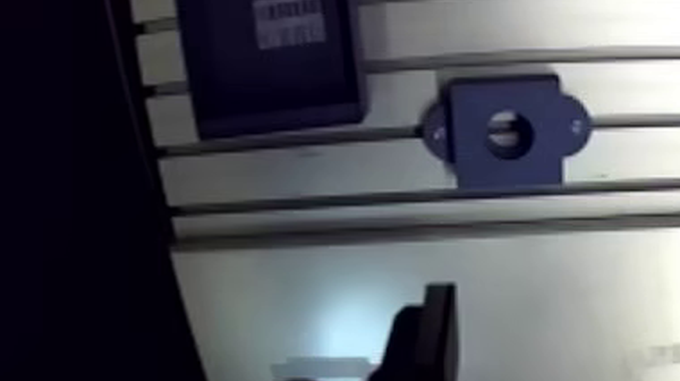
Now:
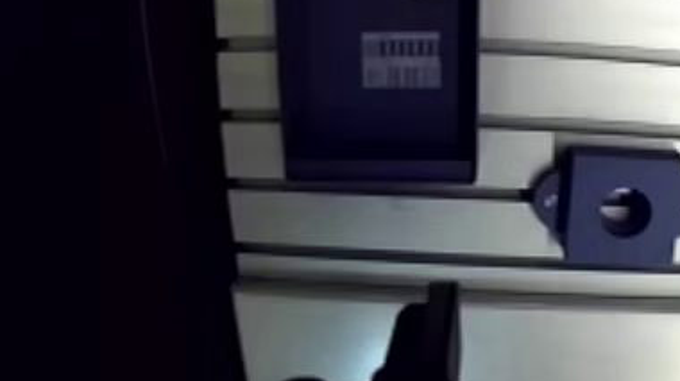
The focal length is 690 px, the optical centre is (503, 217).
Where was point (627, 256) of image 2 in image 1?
[517, 179]
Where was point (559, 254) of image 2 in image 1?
[454, 184]
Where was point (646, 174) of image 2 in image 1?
[527, 98]
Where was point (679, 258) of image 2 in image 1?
[569, 177]
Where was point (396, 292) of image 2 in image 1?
[315, 237]
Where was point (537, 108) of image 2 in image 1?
[417, 48]
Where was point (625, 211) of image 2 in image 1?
[515, 138]
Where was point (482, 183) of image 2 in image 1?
[372, 123]
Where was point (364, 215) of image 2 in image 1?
[276, 168]
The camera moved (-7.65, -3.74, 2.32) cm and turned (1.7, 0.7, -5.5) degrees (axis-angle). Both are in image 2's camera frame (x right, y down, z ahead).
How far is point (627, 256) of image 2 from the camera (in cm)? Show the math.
Match in image 1: (517, 179)
Lens distortion: small
Corrected for the turn = (517, 179) rotated by (-1.7, -0.7, 5.5) degrees = (511, 201)
Parallax in x = 511 - 627 = -116 px
Pixels from centre = 511 - 503 = 8 px
Depth = (focal length * move right - pixels from centre * move ahead) / parallax = (690 * (-7.65) - 8 * 2.32) / (-116) = (-5278.5 - 18.56) / (-116) = -5297.06 / (-116) = 45.7 cm
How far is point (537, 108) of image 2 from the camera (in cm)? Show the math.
Match in image 1: (417, 48)
Lens distortion: small
Corrected for the turn = (417, 48) rotated by (-1.7, -0.7, 5.5) degrees = (425, 61)
Parallax in x = 425 - 537 = -112 px
Pixels from centre = 425 - 503 = -78 px
Depth = (focal length * move right - pixels from centre * move ahead) / parallax = (690 * (-7.65) - (-78) * 2.32) / (-112) = (-5278.5 - (-180.96)) / (-112) = -5097.54 / (-112) = 45.5 cm
